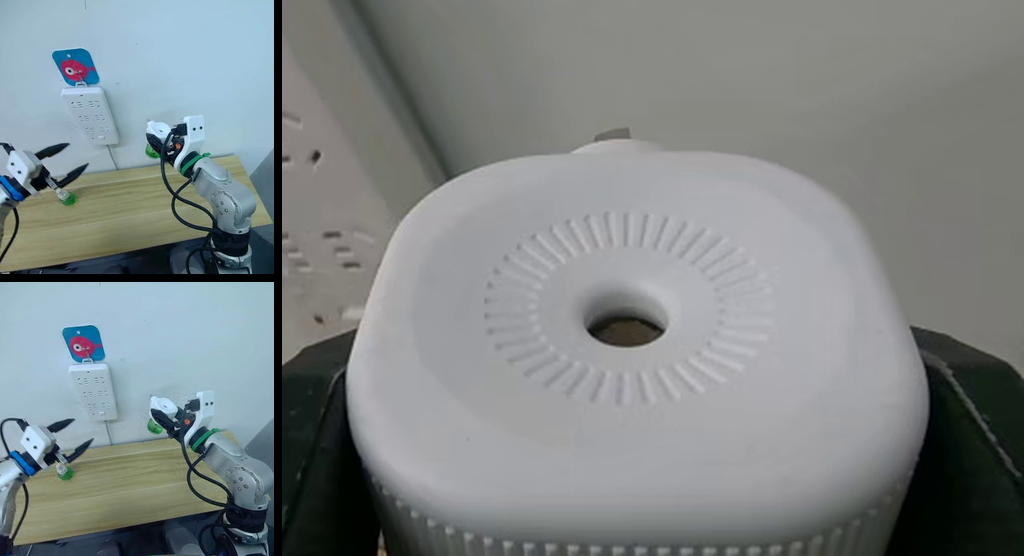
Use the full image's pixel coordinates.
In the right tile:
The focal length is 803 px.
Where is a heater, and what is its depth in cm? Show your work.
Location: (630, 389)
Endpoints: (356, 447), (920, 447)
Size in the image = 920 − 356 = 564 px
Actual size ≈ 4.9 cm
Depth = focal length × actual size ÷ size in the image = 803 × 4.9 ÷ 564 = 7.0 cm
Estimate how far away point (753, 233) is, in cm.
8.8
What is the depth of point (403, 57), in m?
0.26
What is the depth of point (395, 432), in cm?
7.0
